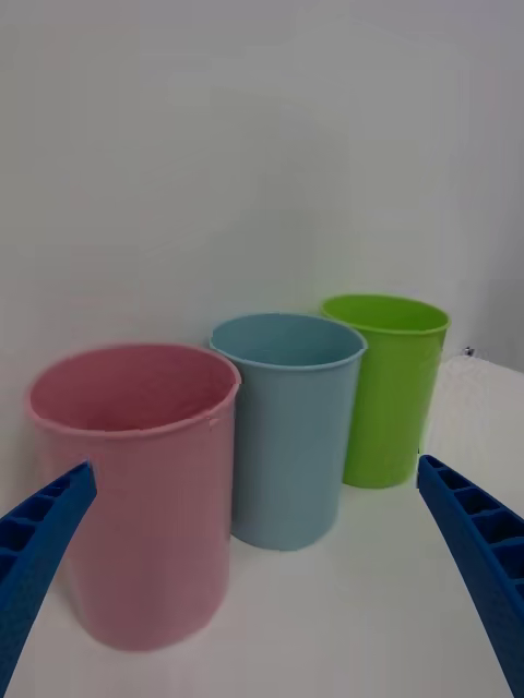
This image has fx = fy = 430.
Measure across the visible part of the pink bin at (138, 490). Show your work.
Actual size ≈ 27.0 cm
Edge pixels: (118, 649), (136, 345)
Size in pixels = √((136 − 118)² + (649 − 345)²) = 305 px
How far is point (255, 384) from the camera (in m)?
0.394
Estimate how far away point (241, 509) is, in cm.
46.6
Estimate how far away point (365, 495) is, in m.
0.556
